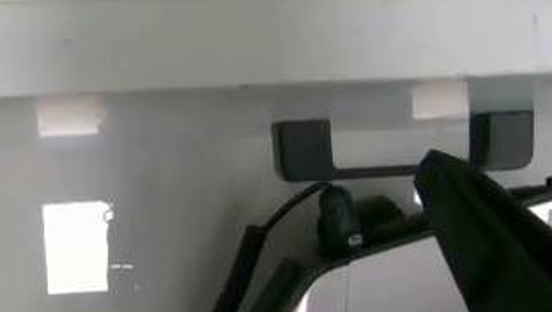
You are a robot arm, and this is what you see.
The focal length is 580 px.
camera to the spot at pixel (23, 307) distance pls

56.3 cm

Give the depth of the spot at pixel (239, 298) relative to the camera.

50.4 cm

Tell me the distance from the viewpoint to the spot at pixel (186, 199).

61.2 cm

